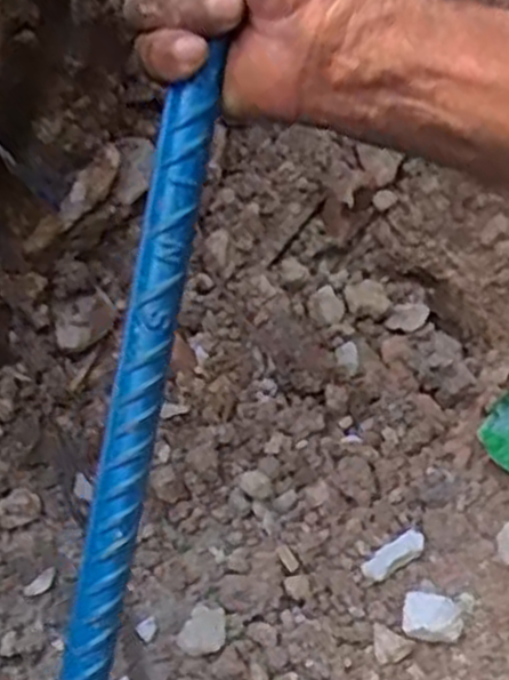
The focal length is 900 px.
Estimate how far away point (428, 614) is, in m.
0.58
